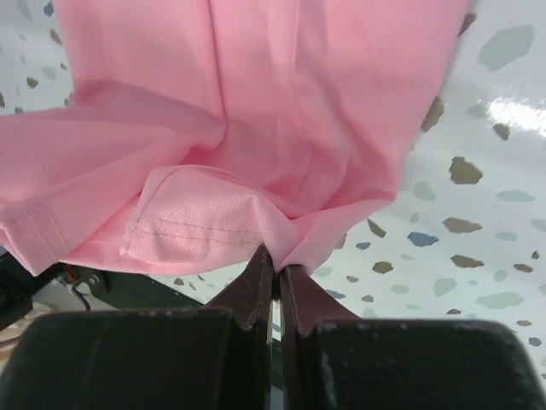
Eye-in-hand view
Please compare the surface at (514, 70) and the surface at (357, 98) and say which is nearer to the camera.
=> The surface at (514, 70)
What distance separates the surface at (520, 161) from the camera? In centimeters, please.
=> 17.3 centimeters
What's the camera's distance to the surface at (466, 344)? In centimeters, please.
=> 3.2 centimeters
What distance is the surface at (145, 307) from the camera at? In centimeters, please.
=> 47.4 centimeters
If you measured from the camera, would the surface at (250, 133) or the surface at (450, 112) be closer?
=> The surface at (450, 112)
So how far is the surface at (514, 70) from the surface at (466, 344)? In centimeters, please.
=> 16.7 centimeters
